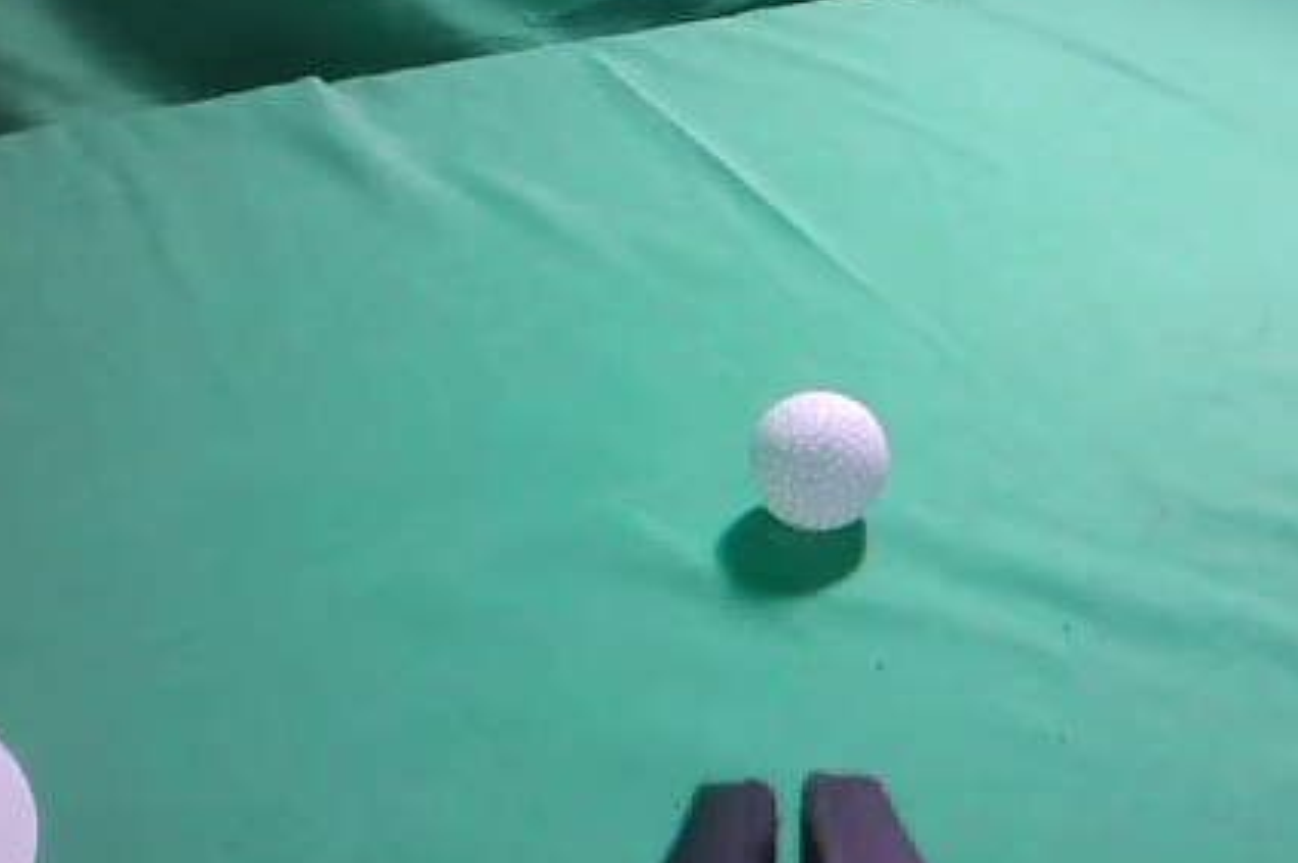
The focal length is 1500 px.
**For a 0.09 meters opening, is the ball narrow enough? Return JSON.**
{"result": true}

